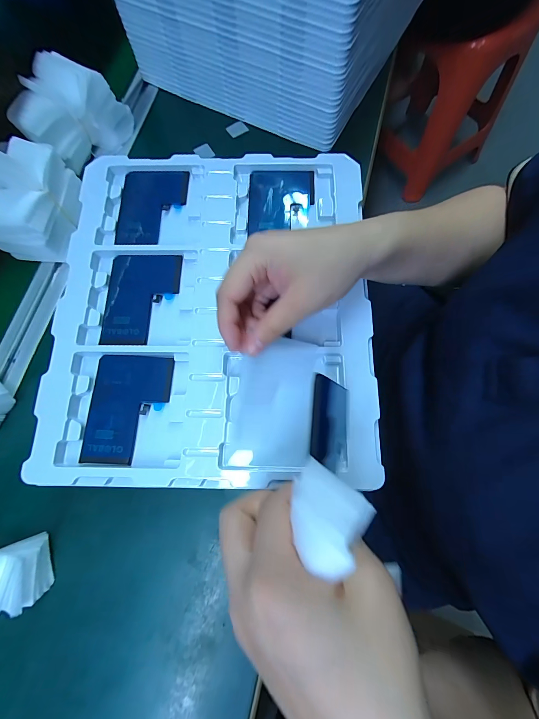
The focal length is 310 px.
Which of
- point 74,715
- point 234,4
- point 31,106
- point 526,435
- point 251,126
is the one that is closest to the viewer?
point 526,435

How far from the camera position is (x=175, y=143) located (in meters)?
0.47

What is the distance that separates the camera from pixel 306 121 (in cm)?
35.8

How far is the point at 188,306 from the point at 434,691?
30.2 centimetres

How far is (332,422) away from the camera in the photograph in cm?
26.4

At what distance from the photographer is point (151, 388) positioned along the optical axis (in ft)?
0.87

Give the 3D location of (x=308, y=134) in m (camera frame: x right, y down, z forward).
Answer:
(0.047, -0.270, 0.371)

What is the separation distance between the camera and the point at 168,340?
0.900 feet

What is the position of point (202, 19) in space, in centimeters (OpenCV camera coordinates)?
(-7.0, -35.3, 32.0)

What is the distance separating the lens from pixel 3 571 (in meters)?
0.25

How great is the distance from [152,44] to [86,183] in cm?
21.1

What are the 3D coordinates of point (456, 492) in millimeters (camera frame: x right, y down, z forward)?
(123, 87, 203)

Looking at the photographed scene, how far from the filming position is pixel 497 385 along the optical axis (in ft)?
0.64

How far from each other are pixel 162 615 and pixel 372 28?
0.59 meters

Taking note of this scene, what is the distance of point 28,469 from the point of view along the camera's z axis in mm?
242

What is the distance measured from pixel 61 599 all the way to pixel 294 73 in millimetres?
548

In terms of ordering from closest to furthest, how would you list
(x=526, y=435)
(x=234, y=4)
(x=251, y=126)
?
(x=526, y=435), (x=234, y=4), (x=251, y=126)

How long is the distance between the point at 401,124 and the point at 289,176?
52.09 inches

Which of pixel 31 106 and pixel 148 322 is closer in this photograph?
pixel 148 322

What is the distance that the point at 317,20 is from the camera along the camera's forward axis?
0.894 feet

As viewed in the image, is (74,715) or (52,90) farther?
(52,90)

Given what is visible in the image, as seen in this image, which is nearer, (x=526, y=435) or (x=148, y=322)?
(x=526, y=435)

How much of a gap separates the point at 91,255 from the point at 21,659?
353mm
